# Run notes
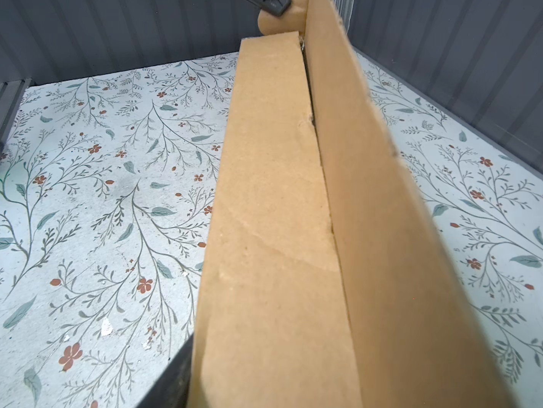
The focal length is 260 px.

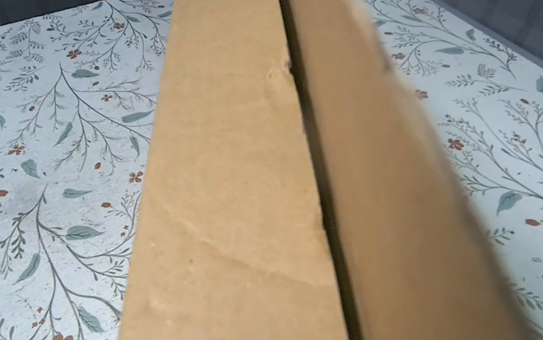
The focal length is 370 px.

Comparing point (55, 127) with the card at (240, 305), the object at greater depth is point (55, 127).
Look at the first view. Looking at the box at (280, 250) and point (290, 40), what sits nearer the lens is the box at (280, 250).
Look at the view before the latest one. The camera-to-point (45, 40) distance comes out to 50.5 cm.
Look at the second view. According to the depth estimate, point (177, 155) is 10.6 cm from the camera.
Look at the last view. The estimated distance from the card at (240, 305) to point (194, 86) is 7.8 cm.
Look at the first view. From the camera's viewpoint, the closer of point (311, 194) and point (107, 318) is point (311, 194).
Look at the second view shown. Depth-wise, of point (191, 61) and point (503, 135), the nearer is point (191, 61).
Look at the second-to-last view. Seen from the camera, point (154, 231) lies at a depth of 30.6 cm.
